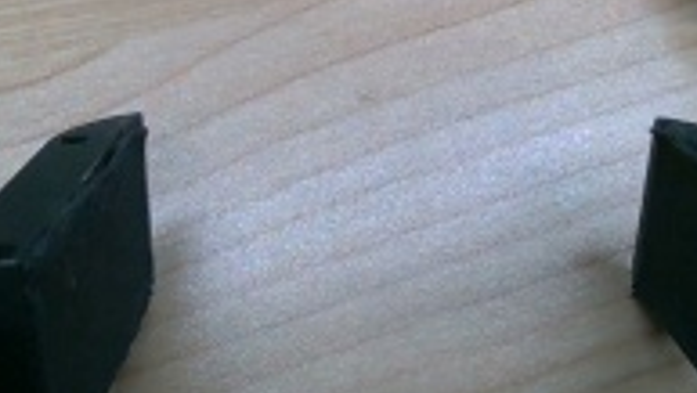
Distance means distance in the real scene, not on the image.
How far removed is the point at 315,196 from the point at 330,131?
11 millimetres

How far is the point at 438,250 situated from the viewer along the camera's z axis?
111mm

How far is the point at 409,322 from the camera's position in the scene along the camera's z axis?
4.20 inches

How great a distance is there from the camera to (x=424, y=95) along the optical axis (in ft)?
0.40

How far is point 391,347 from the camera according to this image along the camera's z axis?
10.5 centimetres

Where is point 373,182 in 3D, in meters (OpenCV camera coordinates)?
(0.004, -0.002, 0.115)

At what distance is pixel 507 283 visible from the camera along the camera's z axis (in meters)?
0.11

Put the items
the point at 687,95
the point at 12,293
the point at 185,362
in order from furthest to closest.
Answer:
the point at 687,95, the point at 185,362, the point at 12,293

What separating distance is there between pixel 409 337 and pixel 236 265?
1.00 inches

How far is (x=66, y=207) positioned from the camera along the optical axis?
2.79 inches

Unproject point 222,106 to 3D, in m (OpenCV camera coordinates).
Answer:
(-0.019, -0.014, 0.118)

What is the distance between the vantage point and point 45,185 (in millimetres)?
75

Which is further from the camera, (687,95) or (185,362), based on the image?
(687,95)

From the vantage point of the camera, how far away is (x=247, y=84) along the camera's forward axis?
12.0 cm

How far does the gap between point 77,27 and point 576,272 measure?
0.09 m

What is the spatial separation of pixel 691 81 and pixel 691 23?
0.01 meters

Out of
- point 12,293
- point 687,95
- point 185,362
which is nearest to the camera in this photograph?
point 12,293

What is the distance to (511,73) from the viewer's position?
12.4cm

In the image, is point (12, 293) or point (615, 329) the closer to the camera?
point (12, 293)

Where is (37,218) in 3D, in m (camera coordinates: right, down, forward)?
(-0.028, 0.002, 0.069)

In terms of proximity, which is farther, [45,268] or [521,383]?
[521,383]
